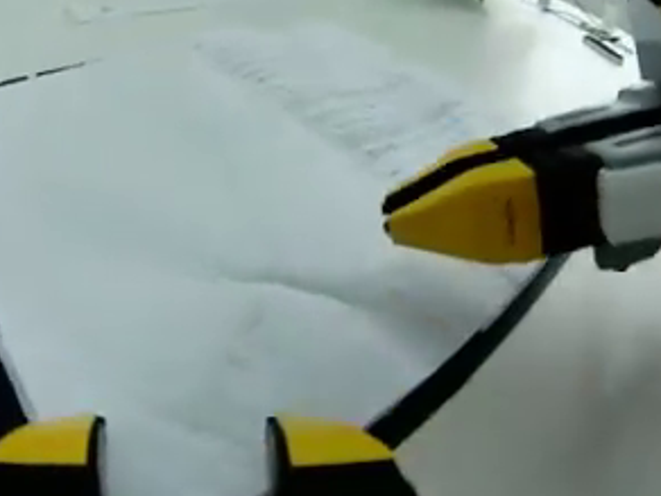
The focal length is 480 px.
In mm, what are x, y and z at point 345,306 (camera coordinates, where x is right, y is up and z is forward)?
(6, -22, 177)

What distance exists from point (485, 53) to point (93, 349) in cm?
54.8

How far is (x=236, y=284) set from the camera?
17.5 centimetres

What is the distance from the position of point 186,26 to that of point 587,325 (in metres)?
0.402

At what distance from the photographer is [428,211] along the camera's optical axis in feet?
0.484

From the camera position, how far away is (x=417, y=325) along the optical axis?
178 millimetres

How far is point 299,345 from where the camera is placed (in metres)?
0.162

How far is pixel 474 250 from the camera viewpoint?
0.143 meters

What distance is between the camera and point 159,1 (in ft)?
1.470

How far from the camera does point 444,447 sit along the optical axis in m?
0.151

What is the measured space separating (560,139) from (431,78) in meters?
0.240

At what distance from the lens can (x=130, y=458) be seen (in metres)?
0.118

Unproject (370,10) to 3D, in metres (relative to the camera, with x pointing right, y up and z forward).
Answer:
(0.067, 0.303, 0.569)

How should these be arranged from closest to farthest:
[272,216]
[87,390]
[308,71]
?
[87,390], [272,216], [308,71]

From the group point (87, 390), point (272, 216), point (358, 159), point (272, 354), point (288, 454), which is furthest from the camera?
point (358, 159)

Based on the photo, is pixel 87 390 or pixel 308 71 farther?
pixel 308 71

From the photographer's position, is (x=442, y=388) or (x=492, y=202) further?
(x=442, y=388)

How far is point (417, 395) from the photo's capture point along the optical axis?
16.4 centimetres

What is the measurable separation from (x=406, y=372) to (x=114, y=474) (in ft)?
0.329

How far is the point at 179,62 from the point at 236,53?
47 millimetres

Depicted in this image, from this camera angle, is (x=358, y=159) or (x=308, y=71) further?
(x=308, y=71)

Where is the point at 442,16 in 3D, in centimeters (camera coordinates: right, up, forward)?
(18.6, 32.9, 64.1)

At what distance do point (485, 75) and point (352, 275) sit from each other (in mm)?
357
